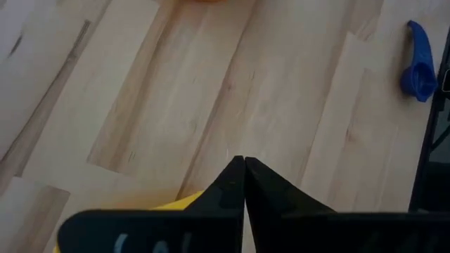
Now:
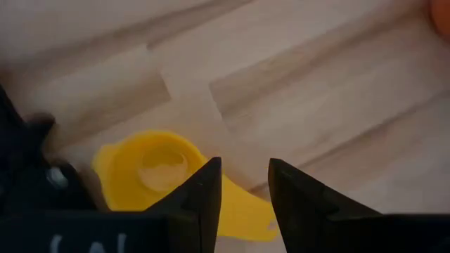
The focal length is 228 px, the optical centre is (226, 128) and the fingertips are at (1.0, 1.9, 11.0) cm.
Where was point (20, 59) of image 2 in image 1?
out of view
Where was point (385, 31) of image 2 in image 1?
[172, 28]
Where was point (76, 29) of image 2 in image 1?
out of view
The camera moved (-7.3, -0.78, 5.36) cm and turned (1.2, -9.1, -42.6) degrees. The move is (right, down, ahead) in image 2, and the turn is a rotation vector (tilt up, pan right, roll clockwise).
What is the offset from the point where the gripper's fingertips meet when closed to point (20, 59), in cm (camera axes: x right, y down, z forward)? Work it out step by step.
Match in image 1: out of view, so can't triangulate
Depth ≈ 15.6 cm
Right of the camera ≈ -14.3 cm
Down from the camera ≈ -4.8 cm
From the fingertips = (right, down, depth) − fingertips = (-14.3, -4.8, 15.6) − (1.0, 1.9, 11.0) = (-15.3, -6.7, 4.6) cm
Between the fingers? no
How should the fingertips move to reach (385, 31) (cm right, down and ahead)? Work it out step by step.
Match in image 1: (172, 28)
Lens distortion: small
Corrected for the turn = (172, 28) rotated by (-1.2, 9.1, 42.6) degrees = (285, 36)
Parallax in x = 285 − 385 = -100 px
Pixels from centre = 285 − 226 = 59 px
Depth = (focal length × move right − pixels from centre × move ahead) ÷ parallax = (228 × (-7.3) − 59 × 5.36) ÷ (-100) = (-1664.4 − 316.24) ÷ (-100) = -1980.64 ÷ (-100) = 19.8 cm
Right of the camera ≈ 14.0 cm
Down from the camera ≈ -8.5 cm
From the fingertips = (right, down, depth) − fingertips = (14.0, -8.5, 19.8) − (1.0, 1.9, 11.0) = (13.0, -10.4, 8.8) cm
Between the fingers? no
